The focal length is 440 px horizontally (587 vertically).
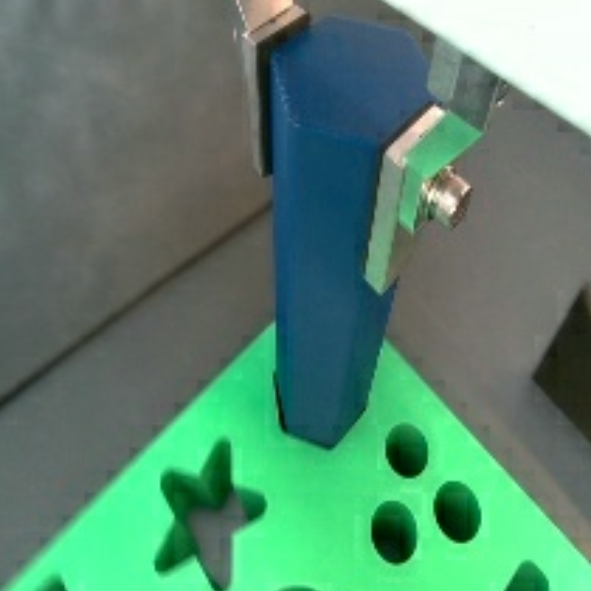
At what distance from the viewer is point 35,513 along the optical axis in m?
0.28

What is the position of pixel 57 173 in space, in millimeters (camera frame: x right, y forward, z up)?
(-169, 312, 65)

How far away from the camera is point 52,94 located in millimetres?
307

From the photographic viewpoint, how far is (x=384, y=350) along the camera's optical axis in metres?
0.26

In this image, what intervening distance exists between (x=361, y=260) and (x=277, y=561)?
12.5 cm

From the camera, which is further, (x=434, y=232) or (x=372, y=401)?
(x=434, y=232)

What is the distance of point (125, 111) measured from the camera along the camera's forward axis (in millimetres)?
326

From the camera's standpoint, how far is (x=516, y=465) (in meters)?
0.27

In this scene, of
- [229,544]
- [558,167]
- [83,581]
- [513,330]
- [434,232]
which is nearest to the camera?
[83,581]

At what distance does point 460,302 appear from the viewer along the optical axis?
32.4 centimetres

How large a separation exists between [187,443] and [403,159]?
17.4 cm

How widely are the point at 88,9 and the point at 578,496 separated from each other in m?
0.40

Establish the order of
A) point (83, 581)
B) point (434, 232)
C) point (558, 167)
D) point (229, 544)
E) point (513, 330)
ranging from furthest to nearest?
point (558, 167) → point (434, 232) → point (513, 330) → point (229, 544) → point (83, 581)

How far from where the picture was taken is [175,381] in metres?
0.31

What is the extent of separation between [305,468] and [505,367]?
0.512 ft

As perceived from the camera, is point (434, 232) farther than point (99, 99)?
Yes

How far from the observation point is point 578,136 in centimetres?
39.6

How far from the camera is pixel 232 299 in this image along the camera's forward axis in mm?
341

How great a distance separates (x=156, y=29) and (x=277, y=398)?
0.23 metres

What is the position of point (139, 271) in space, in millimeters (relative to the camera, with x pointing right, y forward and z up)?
(-120, 339, 14)

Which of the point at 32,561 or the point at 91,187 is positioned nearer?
the point at 32,561

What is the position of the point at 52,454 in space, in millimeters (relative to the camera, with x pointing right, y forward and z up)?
(-162, 294, -80)

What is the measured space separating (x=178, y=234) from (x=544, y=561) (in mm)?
284
